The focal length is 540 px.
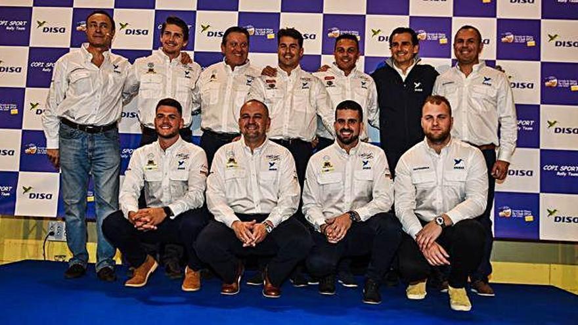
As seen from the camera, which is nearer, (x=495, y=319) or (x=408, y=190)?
(x=495, y=319)

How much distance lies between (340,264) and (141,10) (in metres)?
3.05

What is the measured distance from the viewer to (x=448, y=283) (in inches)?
134

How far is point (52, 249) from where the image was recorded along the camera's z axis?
204 inches

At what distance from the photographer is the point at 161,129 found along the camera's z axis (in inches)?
154

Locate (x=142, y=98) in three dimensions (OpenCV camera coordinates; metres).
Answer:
(-1.21, -0.53, 4.45)

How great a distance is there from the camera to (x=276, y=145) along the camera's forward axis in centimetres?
397

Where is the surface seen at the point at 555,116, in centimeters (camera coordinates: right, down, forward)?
(240, -41, 486)

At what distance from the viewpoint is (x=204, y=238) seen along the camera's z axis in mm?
3459

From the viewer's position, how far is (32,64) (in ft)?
16.8

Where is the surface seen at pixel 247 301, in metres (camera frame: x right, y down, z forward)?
(-0.25, 0.85, 3.29)

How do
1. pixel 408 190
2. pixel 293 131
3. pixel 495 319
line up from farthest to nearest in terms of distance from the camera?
1. pixel 293 131
2. pixel 408 190
3. pixel 495 319

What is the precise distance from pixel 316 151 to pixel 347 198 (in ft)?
3.24

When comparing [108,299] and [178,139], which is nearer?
[108,299]

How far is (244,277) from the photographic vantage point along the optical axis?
4.17 metres

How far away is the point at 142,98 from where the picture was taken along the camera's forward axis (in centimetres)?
444

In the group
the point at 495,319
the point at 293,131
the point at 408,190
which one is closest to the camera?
the point at 495,319

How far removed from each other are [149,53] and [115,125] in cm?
110

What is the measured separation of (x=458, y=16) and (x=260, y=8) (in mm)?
1852

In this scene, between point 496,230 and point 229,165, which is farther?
point 496,230

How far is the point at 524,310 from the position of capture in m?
3.36

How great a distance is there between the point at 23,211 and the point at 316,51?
10.2ft

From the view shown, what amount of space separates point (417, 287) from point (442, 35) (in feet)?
8.23
